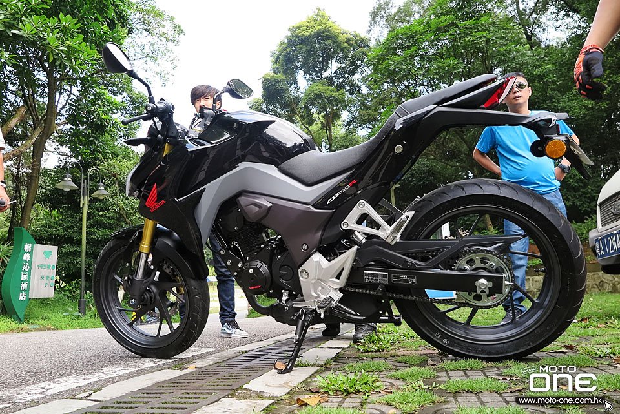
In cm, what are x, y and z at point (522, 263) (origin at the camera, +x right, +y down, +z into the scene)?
(153, 41, 338)

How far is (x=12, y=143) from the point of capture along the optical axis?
16938 mm

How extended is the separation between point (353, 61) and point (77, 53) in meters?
24.7

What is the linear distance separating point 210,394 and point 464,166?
1857 centimetres

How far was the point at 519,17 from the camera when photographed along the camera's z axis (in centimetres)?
2309

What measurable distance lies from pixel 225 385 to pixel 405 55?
15.8m

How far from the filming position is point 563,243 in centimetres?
232

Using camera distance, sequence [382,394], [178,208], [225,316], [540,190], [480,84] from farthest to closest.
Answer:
[225,316] > [540,190] > [178,208] > [480,84] > [382,394]

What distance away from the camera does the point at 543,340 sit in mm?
2340

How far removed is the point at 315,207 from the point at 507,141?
1.97 m

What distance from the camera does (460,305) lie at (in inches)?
96.1

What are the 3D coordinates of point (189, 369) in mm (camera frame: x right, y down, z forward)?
(-732, 985, 2855)

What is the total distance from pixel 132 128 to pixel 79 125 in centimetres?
784

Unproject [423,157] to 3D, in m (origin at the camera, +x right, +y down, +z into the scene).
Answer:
(5.14, -2.22, 21.30)

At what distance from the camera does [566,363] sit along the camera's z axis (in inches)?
88.9

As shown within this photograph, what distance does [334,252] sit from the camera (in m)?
2.61

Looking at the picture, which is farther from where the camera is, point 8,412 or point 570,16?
point 570,16

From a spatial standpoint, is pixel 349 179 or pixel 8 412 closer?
pixel 8 412

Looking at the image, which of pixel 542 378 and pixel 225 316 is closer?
pixel 542 378

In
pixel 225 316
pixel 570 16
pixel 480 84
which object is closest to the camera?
pixel 480 84

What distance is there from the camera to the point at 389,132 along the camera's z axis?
2492mm

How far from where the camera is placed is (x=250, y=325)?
7.42 meters

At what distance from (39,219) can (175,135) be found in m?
20.3
